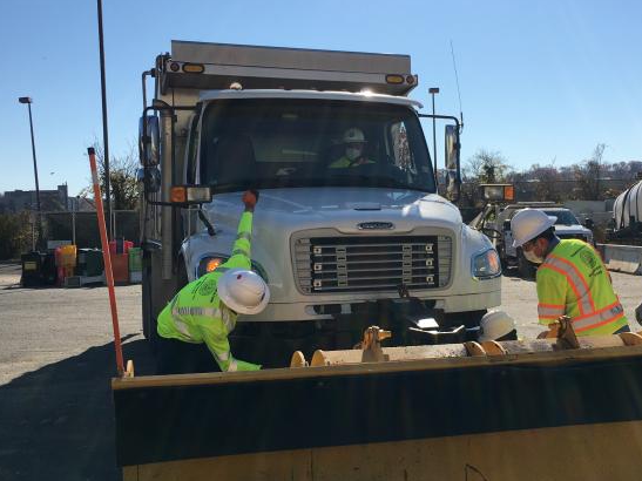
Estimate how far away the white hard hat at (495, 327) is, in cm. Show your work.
Edges: (479, 325), (516, 325)
Actual size ≈ 22.0 cm
Apparent size = 516 − 479 = 37 px
Focal length ≈ 750 px
Depth = focal length × actual size ÷ apparent size = 750 × 22.0 ÷ 37 = 445.9 cm
